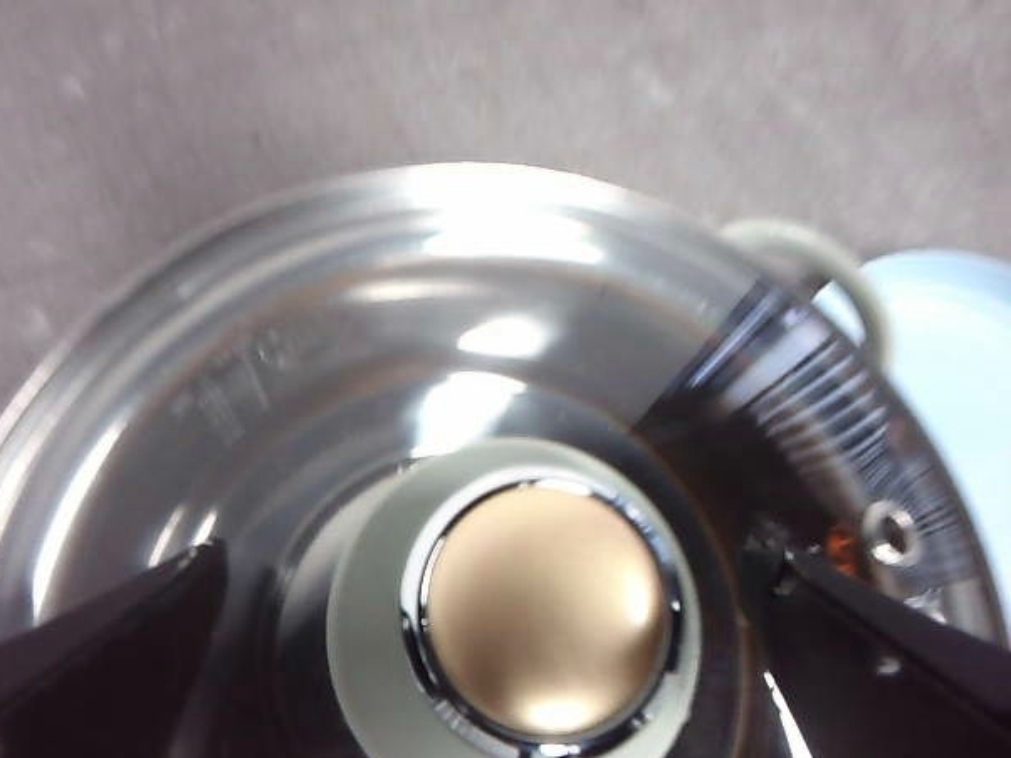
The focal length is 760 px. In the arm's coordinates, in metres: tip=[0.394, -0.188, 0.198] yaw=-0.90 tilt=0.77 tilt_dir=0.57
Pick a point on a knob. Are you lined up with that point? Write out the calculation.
Knob: pixel (550, 614)
Spot straight below the gripper: (485, 558)
Offset right in the picture ≈ 0.007 m
Offset up in the picture ≈ -0.012 m
Picture right, in the arm's axes = (cos(yaw), sin(yaw)) = (cos(-0.90), sin(-0.90)) = (0.622, -0.783)
Picture up, in the arm's axes = (-sin(yaw), cos(yaw)) = (0.783, 0.622)
Move = offset right × picture right + offset up × picture up = 0.007 × (0.622, -0.783) + (-0.012) × (0.783, 0.622) = (-0.005, -0.013) m
Target = tip + move = (0.394, -0.188) + (-0.005, -0.013) = (0.389, -0.201) m
Distance to move = √((-0.005)² + (-0.013)²) = 0.014 m
Lined up (within 0.02 m)? 0.014 < 0.02, so yes
